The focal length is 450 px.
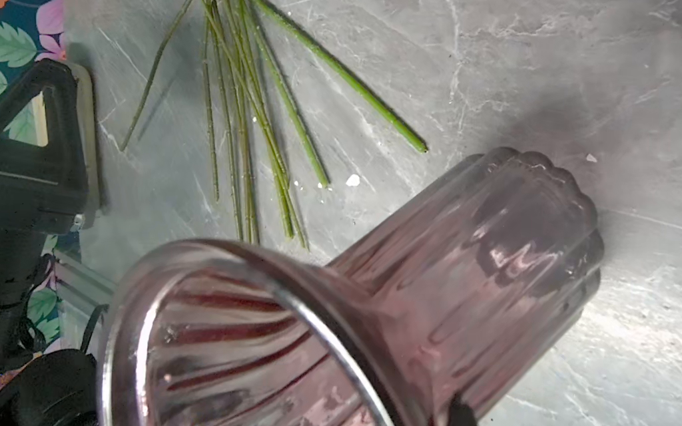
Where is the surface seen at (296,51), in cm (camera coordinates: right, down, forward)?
(-3.4, -12.4, 36.8)

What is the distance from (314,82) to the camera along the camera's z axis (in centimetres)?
36.0

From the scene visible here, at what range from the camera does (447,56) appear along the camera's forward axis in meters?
0.279

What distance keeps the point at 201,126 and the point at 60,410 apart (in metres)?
0.257

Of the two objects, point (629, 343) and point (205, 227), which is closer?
point (629, 343)

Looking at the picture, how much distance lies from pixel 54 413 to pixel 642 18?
20.25 inches

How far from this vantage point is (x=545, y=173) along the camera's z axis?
246 millimetres

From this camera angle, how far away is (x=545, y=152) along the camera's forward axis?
0.248m

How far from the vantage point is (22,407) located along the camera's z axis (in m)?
0.431

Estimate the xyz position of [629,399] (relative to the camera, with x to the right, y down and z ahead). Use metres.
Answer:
(0.167, 0.101, 0.242)

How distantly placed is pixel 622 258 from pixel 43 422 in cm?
46.2

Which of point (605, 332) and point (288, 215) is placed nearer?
point (605, 332)

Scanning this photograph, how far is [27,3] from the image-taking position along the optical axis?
65.6 cm

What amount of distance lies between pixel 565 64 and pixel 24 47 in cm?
71.1

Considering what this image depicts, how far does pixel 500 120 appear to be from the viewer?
0.864 feet

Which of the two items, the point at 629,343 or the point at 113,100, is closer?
the point at 629,343

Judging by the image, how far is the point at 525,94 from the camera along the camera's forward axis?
0.823ft

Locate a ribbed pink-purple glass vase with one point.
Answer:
[480,260]
